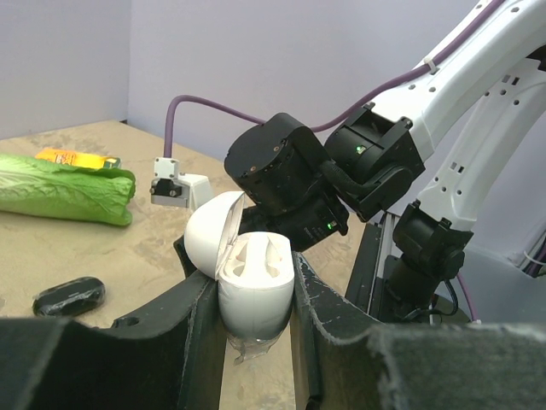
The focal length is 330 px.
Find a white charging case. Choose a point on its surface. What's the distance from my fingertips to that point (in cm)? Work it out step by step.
Where the fingertips would meet: pixel (260, 262), depth ≈ 14.8 cm
White charging case: pixel (251, 265), depth ≈ 10.5 cm
Ahead = object depth - fingertip depth = 10.5 - 14.8 = -4.3 cm
Right of the fingertips ≈ 0.0 cm
Down from the fingertips ≈ -0.6 cm
Total distance = √(ahead² + right² + down²) = √((-4.3)² + 0.0² + (-0.6)²) = 4.3 cm
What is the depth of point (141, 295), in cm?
39.3
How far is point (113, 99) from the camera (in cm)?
85.4
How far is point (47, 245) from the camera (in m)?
0.42
